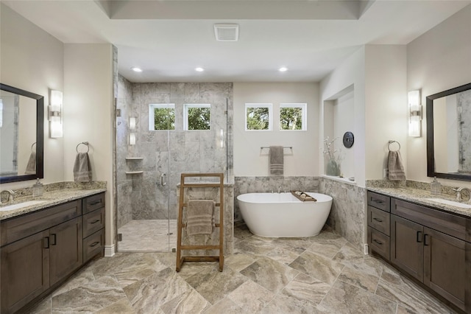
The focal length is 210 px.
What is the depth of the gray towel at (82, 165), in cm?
248.8
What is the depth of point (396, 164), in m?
2.54
